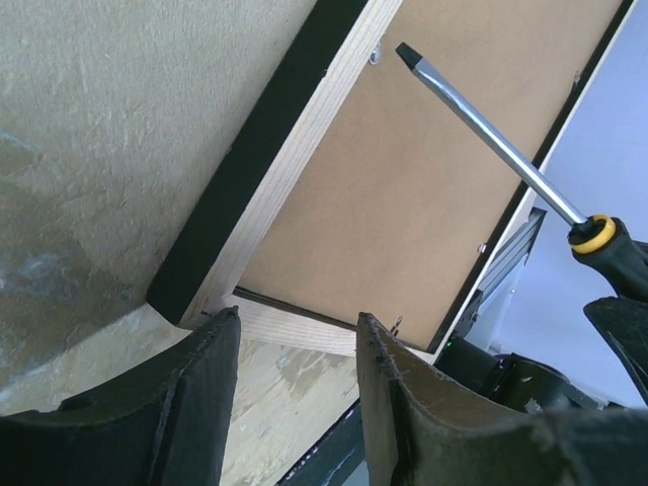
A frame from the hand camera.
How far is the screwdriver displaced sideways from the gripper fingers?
right by 12.6 centimeters
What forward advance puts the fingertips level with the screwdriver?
about 1.5 centimeters
